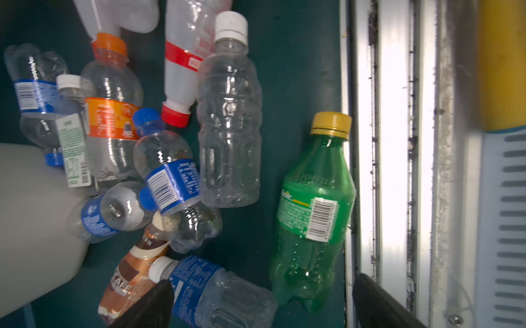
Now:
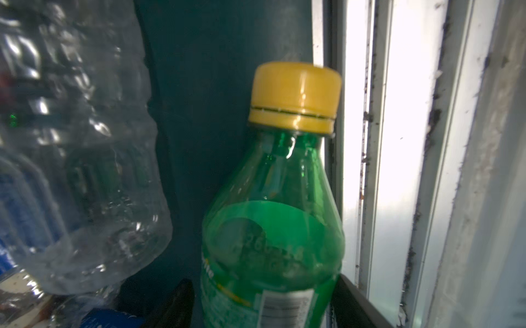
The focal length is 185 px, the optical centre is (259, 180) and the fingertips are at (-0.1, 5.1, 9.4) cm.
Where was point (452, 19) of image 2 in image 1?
[416, 92]
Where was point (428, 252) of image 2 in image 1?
[422, 227]
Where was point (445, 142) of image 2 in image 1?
[419, 153]
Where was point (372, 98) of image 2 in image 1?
[375, 130]
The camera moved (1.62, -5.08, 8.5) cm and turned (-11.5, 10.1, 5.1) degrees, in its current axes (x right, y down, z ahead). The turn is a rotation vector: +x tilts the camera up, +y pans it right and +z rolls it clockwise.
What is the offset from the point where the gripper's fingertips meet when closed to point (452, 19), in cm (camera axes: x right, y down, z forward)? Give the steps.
In image 1: (416, 92)
Lens distortion: small
Corrected for the turn = (416, 92) rotated by (11.5, -10.1, -5.1) degrees = (372, 43)
Disparity in x = 372 - 452 = -80 px
Pixels from centre = 372 - 259 = 113 px
Depth = (focal length · move right - pixels from centre · move ahead) / disparity = (185 · 1.62 - 113 · 8.5) / (-80) = (299.7 - 960.5) / (-80) = -660.8 / (-80) = 8.3 cm
Right of the camera ≈ 8.7 cm
Down from the camera ≈ -6.8 cm
From the fingertips = (right, down, depth) - fingertips = (8.7, -6.8, 8.3) - (-0.1, 5.1, 9.4) = (8.8, -11.9, -1.1) cm
Between the fingers? no
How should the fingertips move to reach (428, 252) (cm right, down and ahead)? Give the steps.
In image 1: (422, 227)
Lens distortion: small
Corrected for the turn = (422, 227) rotated by (11.5, -10.1, -5.1) degrees = (370, 174)
Disparity in y = 174 - 252 = -78 px
Pixels from centre = 174 - 180 = -6 px
Depth = (focal length · move down - pixels from centre · move ahead) / disparity = (185 · (-5.08) - (-6) · 8.5) / (-78) = (-939.8 - (-51)) / (-78) = -888.8 / (-78) = 11.4 cm
Right of the camera ≈ 10.5 cm
Down from the camera ≈ 4.1 cm
From the fingertips = (right, down, depth) - fingertips = (10.5, 4.1, 11.4) - (-0.1, 5.1, 9.4) = (10.6, -1.0, 2.0) cm
Between the fingers? no
